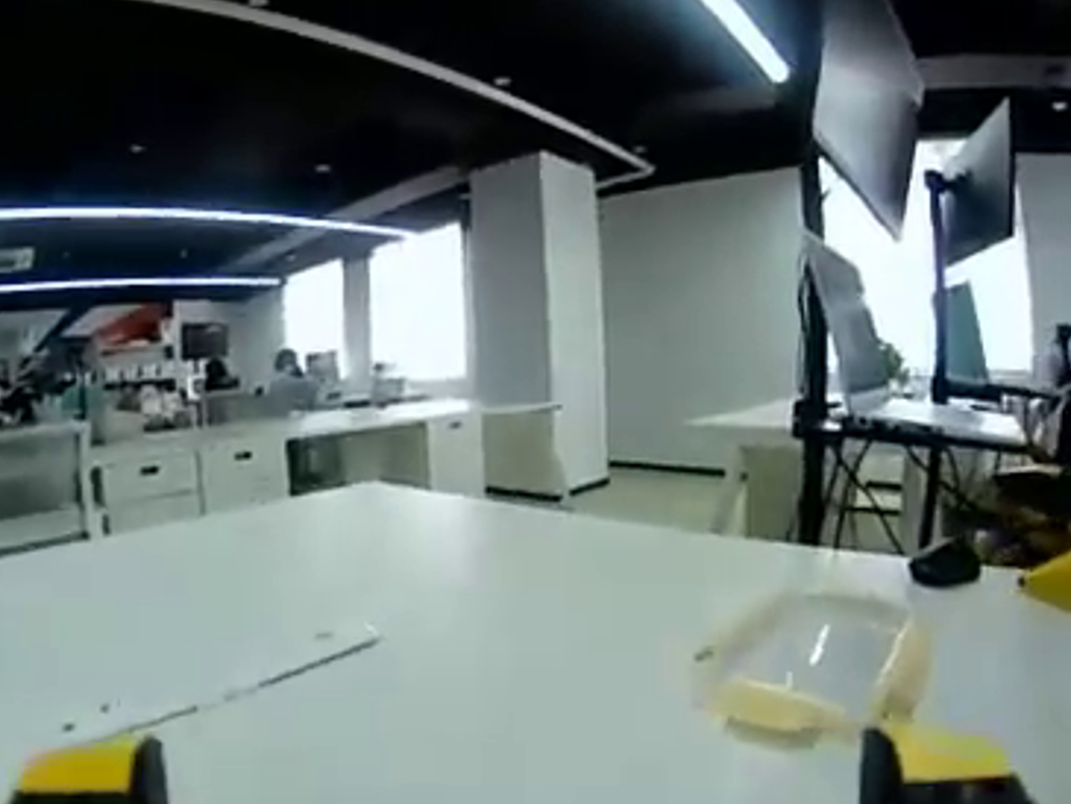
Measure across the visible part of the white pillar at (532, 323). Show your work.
True span ~ 100.2 cm
Edges: (473, 326), (599, 320)
Span in pixels = sqrt((599 - 473)**2 + (326 - 320)**2) = 126 px
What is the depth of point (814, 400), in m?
0.809
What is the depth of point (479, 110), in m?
3.671
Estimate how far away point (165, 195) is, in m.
4.031
